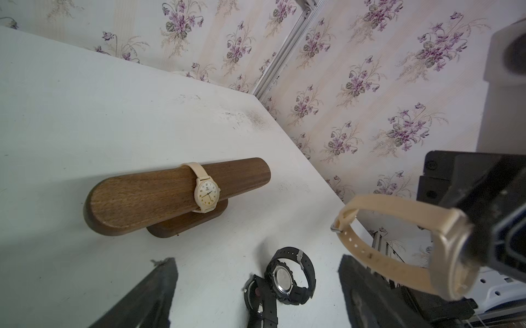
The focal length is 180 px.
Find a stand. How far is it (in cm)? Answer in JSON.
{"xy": [142, 195], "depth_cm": 17.6}
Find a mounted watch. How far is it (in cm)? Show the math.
Pixel: (207, 193)
Endpoints: (201, 165), (207, 212)
Span in the image = √((207 - 201)² + (212 - 165)²) = 47 px
Actual span ≈ 5.4 cm
Depth = focal length × actual span / span in the image = 180 × 5.4 / 47 = 20.7 cm
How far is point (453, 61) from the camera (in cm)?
53.0
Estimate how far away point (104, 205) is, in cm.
15.3
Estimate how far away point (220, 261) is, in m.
0.268
